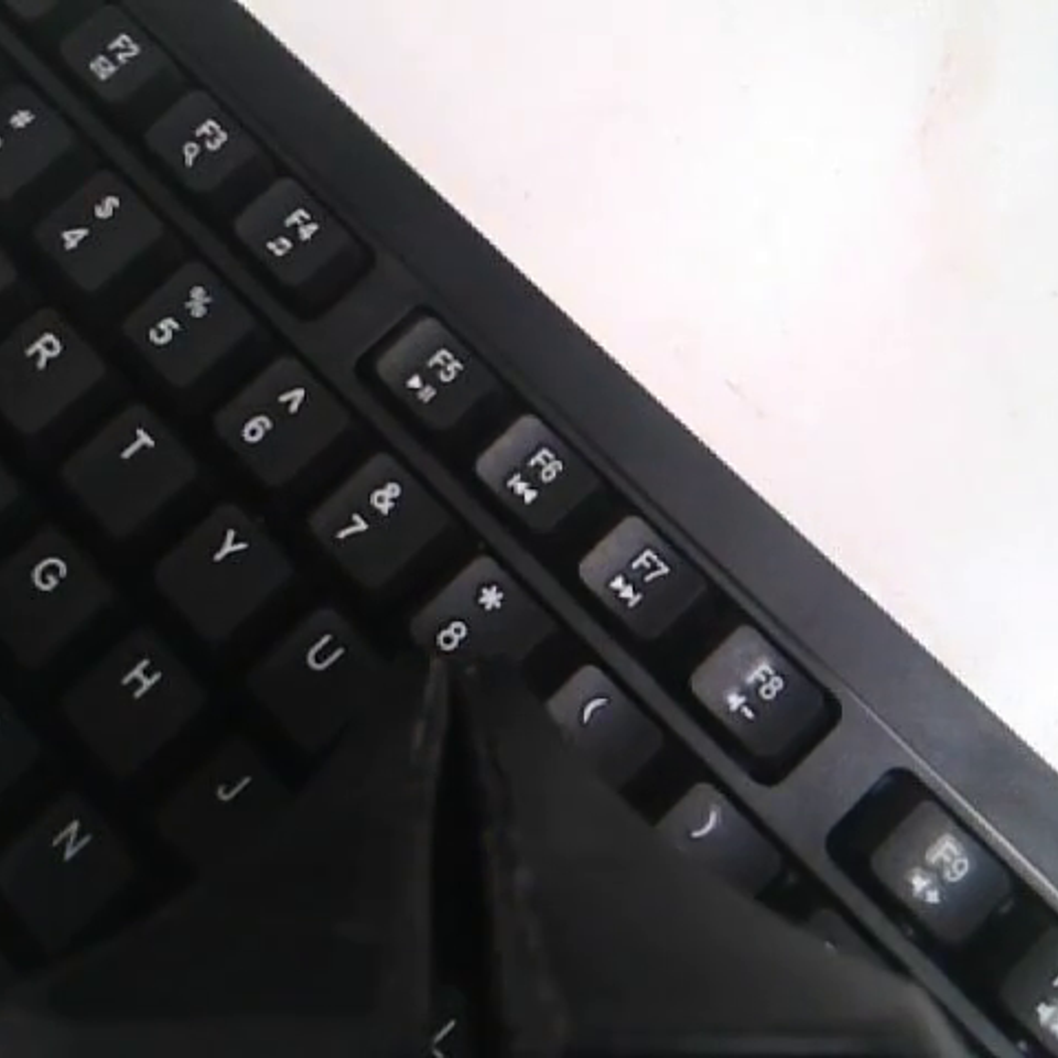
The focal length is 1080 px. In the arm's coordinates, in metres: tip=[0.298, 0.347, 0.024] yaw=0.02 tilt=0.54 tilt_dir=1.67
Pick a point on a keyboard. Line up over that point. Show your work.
Keyboard: pixel (150, 419)
Spot straight below the gripper: (450, 778)
Offset right in the picture ≈ -0.041 m
Offset up in the picture ≈ 0.046 m
Picture right, in the arm's axes = (cos(yaw), sin(yaw)) = (cos(0.02), sin(0.02)) = (1.000, 0.020)
Picture up, in the arm's axes = (-sin(yaw), cos(yaw)) = (-0.020, 1.000)
Move = offset right × picture right + offset up × picture up = -0.041 × (1.000, 0.020) + 0.046 × (-0.020, 1.000) = (-0.042, 0.045) m
New position = tip + move = (0.298, 0.347) + (-0.042, 0.045) = (0.256, 0.392) m
Length of the move = √((-0.042)² + 0.045²) = 0.062 m
Lined up already (within 0.02 m)? 0.062 ≥ 0.02, so no
